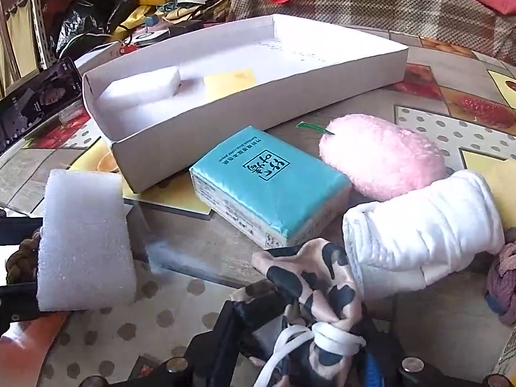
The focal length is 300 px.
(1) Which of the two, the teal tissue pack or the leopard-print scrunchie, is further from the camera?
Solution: the teal tissue pack
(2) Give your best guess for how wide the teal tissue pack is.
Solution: 5.3 cm
